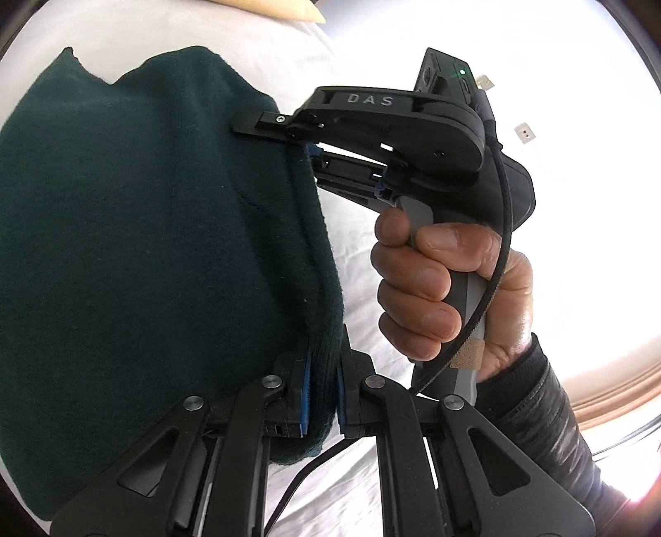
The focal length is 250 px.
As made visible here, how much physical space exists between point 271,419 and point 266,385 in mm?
12

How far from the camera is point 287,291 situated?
0.12 m

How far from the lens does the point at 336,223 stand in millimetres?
254

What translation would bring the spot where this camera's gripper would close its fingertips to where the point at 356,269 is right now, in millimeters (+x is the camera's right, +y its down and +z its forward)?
(33, -36, 120)

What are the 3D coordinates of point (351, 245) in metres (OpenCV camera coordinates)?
(0.029, -0.025, 0.258)

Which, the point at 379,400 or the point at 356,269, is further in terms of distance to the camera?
the point at 356,269

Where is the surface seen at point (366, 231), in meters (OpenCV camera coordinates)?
(0.049, -0.043, 0.282)

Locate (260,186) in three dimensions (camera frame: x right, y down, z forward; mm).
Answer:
(-32, -43, 124)

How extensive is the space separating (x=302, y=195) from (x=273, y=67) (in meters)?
0.33

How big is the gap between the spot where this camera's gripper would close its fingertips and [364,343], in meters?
0.11

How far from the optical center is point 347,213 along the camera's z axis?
0.890ft

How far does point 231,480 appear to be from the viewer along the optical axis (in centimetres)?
3.7

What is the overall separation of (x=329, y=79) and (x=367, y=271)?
40.6 cm

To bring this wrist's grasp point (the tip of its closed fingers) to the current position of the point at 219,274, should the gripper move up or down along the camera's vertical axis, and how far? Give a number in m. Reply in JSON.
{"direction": "up", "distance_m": 0.033}

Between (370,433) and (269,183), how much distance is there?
4.71 inches

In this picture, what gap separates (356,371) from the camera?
84 millimetres

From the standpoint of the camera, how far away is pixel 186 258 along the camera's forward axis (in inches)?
4.19

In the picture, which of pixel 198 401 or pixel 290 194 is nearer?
pixel 198 401

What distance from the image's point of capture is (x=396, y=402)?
63 mm

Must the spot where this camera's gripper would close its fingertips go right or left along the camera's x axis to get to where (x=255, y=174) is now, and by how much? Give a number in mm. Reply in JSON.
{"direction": "left", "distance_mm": 35}

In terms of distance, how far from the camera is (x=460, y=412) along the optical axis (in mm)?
55

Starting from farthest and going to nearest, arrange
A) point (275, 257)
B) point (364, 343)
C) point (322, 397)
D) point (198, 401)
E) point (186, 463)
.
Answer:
point (364, 343) → point (275, 257) → point (322, 397) → point (198, 401) → point (186, 463)

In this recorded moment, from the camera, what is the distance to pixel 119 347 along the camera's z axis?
0.08m

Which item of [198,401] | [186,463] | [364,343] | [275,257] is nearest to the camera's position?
[186,463]

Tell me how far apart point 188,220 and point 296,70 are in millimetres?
392

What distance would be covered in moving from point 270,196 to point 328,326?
7.1cm
